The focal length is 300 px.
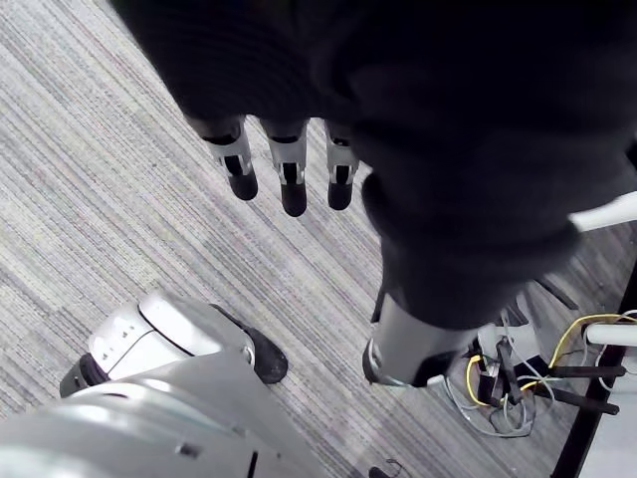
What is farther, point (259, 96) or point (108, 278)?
point (108, 278)

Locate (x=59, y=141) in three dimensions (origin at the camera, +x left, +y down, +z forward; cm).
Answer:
(44.8, -17.9, 49.8)

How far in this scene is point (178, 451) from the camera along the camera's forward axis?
10.2cm

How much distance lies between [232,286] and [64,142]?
1.199ft

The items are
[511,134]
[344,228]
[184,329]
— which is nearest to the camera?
[511,134]

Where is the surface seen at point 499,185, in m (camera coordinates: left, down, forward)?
(-0.031, -0.012, 0.055)

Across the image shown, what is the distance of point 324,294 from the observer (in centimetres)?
60.9

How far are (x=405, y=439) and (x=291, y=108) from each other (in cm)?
70.6

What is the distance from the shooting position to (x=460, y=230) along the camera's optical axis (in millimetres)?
66

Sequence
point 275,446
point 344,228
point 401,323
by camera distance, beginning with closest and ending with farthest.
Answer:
point 401,323 < point 275,446 < point 344,228

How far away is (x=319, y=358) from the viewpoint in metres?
0.584

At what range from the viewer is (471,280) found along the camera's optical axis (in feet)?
0.249

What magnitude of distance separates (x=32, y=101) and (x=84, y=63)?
10.8 centimetres

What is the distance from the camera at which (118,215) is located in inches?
20.09

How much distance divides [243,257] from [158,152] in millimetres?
242

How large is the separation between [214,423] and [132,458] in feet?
0.148

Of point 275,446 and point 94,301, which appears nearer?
point 275,446

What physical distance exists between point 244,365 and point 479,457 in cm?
66.9

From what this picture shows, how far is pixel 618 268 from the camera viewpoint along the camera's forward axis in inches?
37.71

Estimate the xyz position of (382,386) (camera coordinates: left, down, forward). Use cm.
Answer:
(-11.2, 28.1, 61.6)

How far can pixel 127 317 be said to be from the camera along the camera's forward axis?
0.237 m

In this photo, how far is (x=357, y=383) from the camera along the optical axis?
60.0 cm
